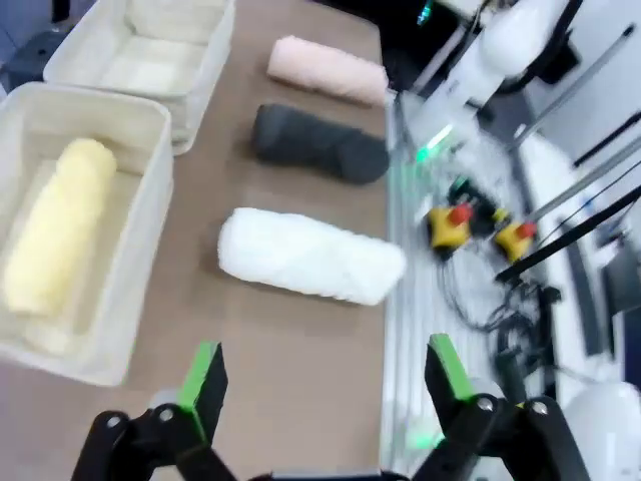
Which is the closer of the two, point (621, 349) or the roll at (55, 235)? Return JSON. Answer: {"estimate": "roll at (55, 235)"}
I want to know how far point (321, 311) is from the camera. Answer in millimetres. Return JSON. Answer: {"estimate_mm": 461}
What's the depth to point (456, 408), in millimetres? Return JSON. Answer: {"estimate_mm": 100}
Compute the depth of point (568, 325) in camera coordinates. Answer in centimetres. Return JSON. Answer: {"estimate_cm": 77.1}
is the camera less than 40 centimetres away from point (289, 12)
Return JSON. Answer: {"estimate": false}
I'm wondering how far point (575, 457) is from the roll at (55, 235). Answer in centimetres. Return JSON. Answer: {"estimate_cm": 43.6}
